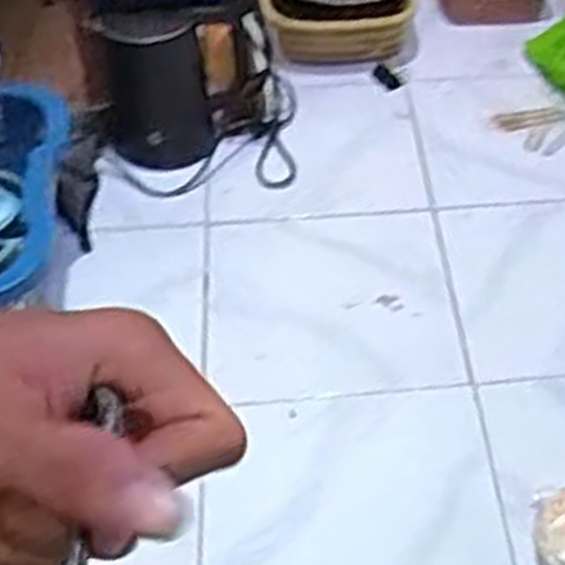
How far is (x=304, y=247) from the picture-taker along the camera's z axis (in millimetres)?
1324

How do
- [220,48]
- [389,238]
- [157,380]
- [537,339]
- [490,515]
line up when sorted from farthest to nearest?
[220,48]
[389,238]
[537,339]
[490,515]
[157,380]

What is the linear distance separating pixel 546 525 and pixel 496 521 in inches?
2.13

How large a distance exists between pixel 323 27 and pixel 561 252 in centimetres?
53.5

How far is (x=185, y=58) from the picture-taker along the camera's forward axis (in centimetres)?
143.5

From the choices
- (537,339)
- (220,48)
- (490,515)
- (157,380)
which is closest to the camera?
(157,380)

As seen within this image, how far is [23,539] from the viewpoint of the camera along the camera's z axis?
0.983ft

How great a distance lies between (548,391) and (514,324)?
0.365 feet

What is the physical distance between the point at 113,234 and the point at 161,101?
20.6cm

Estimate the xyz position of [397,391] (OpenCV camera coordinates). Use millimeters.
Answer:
(129, 123, 1155)

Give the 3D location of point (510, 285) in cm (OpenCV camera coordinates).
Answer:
(28.3, 0.4, 125.6)

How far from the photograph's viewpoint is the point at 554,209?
135.8cm

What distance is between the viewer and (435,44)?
62.40 inches

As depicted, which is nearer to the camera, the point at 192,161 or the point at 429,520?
the point at 429,520

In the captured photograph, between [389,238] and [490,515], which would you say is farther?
[389,238]

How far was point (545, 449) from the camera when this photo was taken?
1060 mm

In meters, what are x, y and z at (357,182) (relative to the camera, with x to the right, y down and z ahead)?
(0.103, -0.138, 1.401)

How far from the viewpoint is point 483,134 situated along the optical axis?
1.468 metres

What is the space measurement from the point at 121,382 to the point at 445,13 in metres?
1.474

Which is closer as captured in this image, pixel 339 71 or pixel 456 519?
pixel 456 519

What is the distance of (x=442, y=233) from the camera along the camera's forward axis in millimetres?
1324

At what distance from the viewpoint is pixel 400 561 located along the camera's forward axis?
3.376 feet

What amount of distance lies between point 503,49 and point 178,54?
50.6 cm
